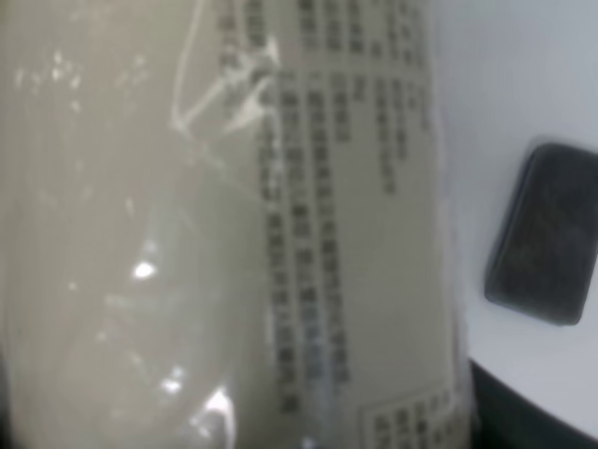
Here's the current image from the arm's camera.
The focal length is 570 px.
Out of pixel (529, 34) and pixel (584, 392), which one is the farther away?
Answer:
pixel (529, 34)
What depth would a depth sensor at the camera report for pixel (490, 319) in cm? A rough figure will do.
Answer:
36
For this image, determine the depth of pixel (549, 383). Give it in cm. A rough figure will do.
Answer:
35
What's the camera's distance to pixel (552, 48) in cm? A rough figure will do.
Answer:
40
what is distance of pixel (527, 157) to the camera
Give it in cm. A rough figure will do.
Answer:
38
